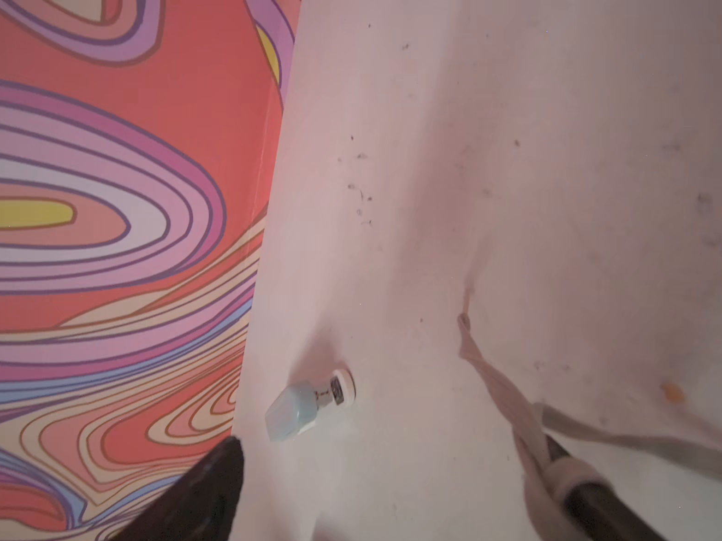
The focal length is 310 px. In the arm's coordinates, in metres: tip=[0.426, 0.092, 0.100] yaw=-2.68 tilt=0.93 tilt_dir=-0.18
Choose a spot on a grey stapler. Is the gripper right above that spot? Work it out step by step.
Grey stapler: at (305, 407)
Going straight down, the gripper lands at: (525, 389)
Gap right in the picture ≈ -0.145 m
Gap up in the picture ≈ -0.036 m
Picture right, in the arm's axes = (cos(yaw), sin(yaw)) = (cos(-2.68), sin(-2.68)) = (-0.895, -0.445)
Picture up, in the arm's axes = (-sin(yaw), cos(yaw)) = (0.445, -0.895)
Move = gap right * picture right + gap up * picture up = -0.145 * (-0.895, -0.445) + (-0.036) * (0.445, -0.895) = (0.114, 0.097) m
Goal = tip + move = (0.426, 0.092) + (0.114, 0.097) = (0.540, 0.189) m
Distance to move = sqrt(0.114^2 + 0.097^2) = 0.150 m
Lined up (within 0.02 m)? 0.150 >= 0.02, so no
